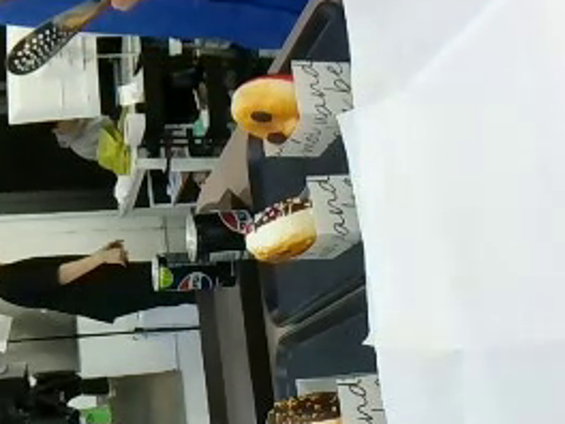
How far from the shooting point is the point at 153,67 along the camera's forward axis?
121.78 inches

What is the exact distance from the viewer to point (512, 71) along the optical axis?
432mm

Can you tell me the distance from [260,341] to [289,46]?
361 millimetres

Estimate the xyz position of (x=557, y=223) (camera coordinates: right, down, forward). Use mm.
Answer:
(145, 3, 392)

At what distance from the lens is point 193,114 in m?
3.146

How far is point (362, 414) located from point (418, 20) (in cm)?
29.5

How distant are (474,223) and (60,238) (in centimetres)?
343.8

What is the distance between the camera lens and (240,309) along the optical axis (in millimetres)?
1012

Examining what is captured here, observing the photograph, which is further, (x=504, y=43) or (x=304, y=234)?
(x=304, y=234)

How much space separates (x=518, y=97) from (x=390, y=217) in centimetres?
13.2

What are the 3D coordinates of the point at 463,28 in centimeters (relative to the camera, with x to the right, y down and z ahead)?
(11.5, -11.9, 47.9)

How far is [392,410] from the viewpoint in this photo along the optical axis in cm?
50.4

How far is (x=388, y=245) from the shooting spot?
51.9 centimetres

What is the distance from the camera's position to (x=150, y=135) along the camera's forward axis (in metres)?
3.090

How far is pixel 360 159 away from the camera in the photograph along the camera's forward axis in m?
0.550

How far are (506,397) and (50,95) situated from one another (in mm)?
2904

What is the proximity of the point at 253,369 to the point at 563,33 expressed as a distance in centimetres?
66.5

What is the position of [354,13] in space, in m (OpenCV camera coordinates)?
(0.055, -0.152, 0.578)

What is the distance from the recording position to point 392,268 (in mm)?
511
